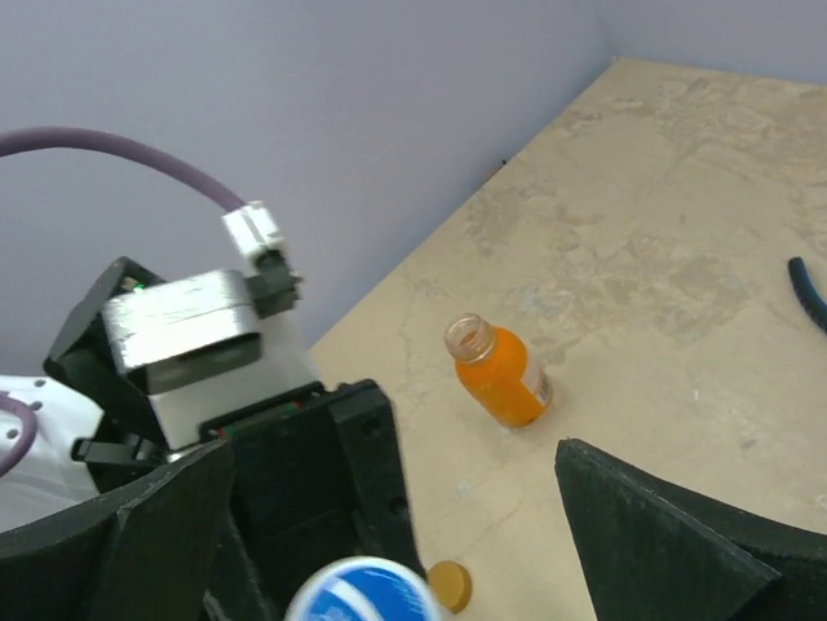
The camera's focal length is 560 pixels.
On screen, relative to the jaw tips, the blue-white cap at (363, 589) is lower.
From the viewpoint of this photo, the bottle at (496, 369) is 46.1 cm away.
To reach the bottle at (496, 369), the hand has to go right.
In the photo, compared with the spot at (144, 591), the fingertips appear higher.
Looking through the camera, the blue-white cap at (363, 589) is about 11.0 cm away.
